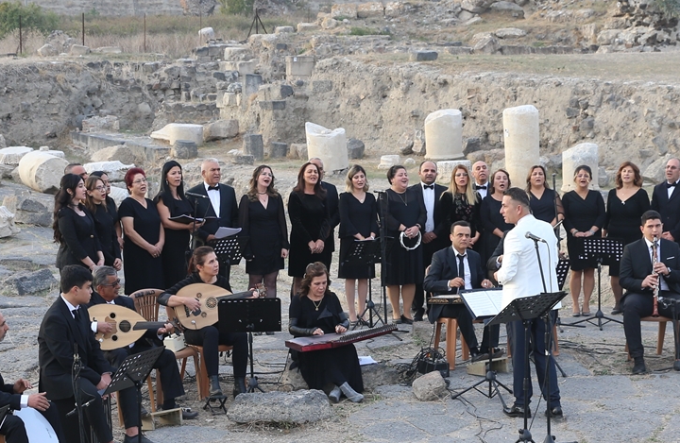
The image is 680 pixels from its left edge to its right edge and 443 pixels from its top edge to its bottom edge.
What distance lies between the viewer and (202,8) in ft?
172

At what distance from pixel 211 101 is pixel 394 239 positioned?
17.8m

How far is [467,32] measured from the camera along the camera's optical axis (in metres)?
32.1

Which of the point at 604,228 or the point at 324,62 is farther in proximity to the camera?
the point at 324,62

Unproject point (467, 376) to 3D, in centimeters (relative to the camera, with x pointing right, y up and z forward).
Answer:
(114, -138, 918)

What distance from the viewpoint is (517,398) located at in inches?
315

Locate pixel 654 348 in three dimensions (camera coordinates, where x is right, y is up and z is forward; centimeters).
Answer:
(303, -123, 1008)

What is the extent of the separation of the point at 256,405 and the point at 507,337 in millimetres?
2883

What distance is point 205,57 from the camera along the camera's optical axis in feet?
104

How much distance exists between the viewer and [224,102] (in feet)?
83.9

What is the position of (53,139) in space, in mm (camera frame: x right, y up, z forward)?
(-7999, 2298, 28337)

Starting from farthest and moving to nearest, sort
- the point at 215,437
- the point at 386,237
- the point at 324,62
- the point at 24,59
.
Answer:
the point at 24,59 > the point at 324,62 > the point at 386,237 > the point at 215,437

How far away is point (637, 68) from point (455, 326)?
14240 mm

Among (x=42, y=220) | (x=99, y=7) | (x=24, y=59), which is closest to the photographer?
(x=42, y=220)

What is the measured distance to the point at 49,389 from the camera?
6.94 meters

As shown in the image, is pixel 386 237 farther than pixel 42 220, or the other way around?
pixel 42 220

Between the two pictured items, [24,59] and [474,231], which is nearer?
[474,231]

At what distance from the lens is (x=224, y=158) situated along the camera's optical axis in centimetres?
2225

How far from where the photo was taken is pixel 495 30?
31855 millimetres

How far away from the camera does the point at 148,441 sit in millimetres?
7355

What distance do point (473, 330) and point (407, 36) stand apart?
75.4 ft

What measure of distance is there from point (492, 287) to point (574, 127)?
35.3 ft

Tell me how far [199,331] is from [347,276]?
2176mm
